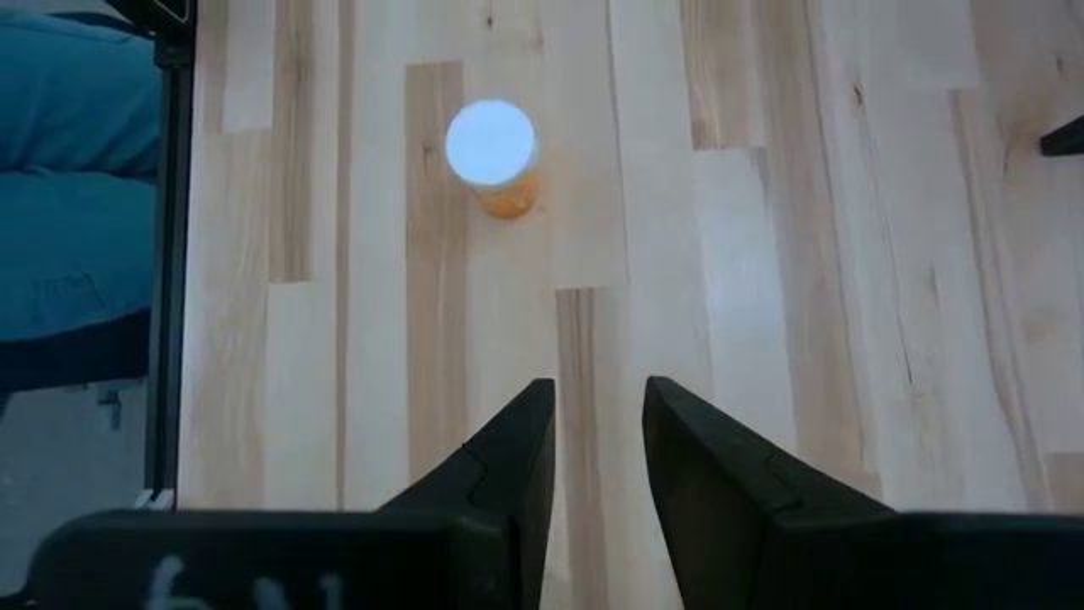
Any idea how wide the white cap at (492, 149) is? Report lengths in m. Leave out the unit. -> 0.045
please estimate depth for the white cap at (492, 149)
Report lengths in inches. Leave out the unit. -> 10.7
